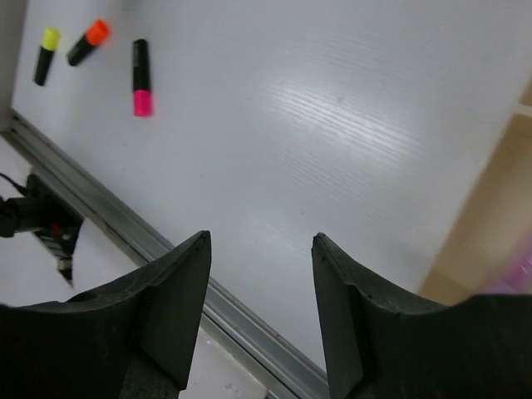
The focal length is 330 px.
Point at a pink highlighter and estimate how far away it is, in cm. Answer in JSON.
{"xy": [143, 105], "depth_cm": 44.9}
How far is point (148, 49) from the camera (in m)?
0.454
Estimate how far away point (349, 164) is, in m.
0.314
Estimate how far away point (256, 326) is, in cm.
38.1
